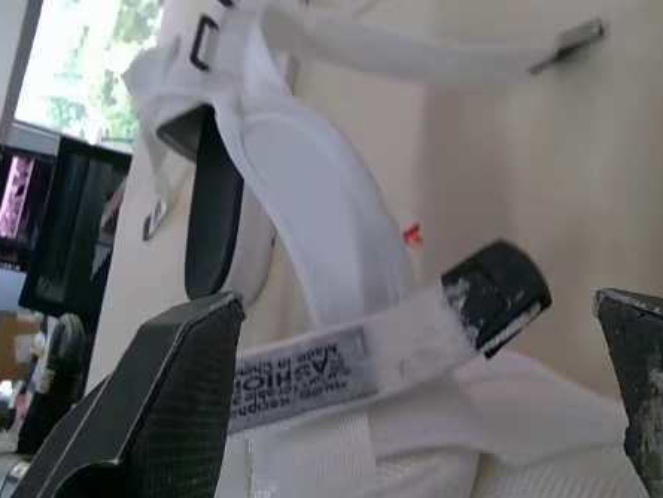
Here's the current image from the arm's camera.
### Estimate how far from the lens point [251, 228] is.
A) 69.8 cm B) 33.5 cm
B) 33.5 cm

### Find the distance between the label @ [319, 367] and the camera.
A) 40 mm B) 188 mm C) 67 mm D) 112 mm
D) 112 mm

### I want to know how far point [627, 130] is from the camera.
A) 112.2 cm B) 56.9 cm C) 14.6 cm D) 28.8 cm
C) 14.6 cm

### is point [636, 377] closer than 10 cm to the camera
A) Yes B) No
A) Yes

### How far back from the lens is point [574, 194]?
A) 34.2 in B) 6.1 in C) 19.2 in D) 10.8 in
B) 6.1 in

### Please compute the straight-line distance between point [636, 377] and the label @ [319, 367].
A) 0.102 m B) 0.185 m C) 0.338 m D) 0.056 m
D) 0.056 m

